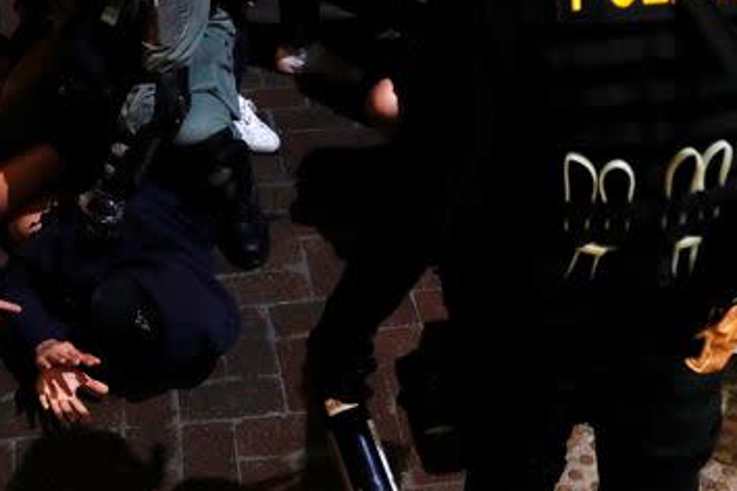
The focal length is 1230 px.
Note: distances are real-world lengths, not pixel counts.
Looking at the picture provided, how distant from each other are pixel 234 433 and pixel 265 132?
1.62 m

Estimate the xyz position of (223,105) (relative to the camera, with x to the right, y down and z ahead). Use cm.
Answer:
(-51, -49, 430)

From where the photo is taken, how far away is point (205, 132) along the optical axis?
4176 millimetres

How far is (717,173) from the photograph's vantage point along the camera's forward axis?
91.3 inches

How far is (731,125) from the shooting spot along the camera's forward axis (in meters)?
2.26

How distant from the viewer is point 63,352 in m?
3.73

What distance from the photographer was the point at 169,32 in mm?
3911

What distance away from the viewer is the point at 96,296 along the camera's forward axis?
148 inches

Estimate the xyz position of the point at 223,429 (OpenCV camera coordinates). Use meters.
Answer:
(-0.46, 0.58, 3.93)

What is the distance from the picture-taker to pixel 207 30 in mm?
4359

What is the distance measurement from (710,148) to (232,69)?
2559 mm

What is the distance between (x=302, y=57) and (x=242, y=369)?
2013 mm

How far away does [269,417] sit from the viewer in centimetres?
398

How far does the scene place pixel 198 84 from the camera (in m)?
4.24

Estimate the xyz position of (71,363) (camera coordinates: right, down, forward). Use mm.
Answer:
(-905, 361, 3722)
